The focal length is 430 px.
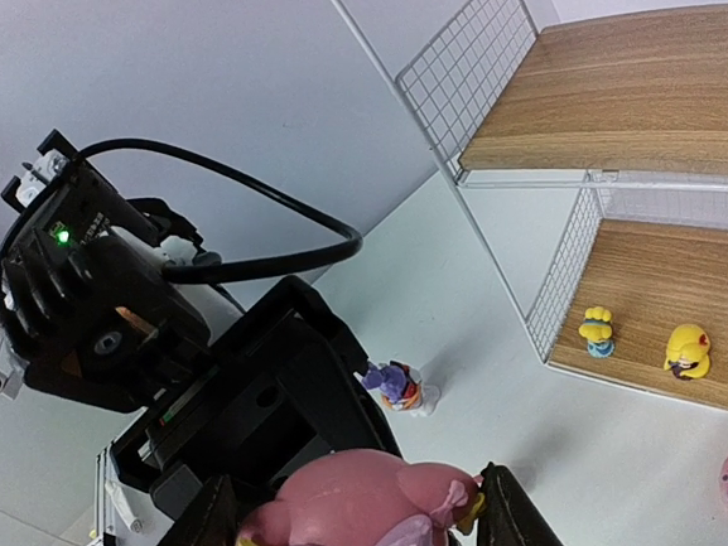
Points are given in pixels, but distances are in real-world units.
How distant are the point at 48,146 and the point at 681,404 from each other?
64.1 cm

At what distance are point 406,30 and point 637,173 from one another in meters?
0.568

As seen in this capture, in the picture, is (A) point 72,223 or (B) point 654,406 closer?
(A) point 72,223

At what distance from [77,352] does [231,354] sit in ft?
0.221

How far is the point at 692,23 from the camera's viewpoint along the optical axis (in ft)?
0.671

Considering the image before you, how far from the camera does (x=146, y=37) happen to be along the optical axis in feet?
1.569

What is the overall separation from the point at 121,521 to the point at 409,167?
0.816m

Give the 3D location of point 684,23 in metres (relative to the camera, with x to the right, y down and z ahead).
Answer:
(0.223, -0.173, 0.209)

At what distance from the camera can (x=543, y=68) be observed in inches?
10.76

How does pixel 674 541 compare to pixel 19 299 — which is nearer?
pixel 19 299

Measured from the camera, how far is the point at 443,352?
1.606 ft

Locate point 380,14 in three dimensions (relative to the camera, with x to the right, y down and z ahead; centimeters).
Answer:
(2.7, -40.5, 59.8)

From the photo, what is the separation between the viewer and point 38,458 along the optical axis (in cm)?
102.4

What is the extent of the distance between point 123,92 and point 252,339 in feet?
1.747

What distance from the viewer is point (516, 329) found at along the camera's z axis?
0.451 m

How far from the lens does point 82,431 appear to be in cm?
105.0

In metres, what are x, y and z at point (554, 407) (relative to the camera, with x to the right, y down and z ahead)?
(0.180, 0.126, 0.369)

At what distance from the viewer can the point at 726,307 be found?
303mm

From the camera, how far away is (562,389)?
37.7 centimetres

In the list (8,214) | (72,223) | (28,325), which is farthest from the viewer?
(8,214)

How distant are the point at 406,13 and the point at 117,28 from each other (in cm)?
43.9

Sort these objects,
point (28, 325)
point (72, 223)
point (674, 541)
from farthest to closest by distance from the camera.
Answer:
1. point (674, 541)
2. point (72, 223)
3. point (28, 325)

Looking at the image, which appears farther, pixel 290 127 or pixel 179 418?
pixel 290 127
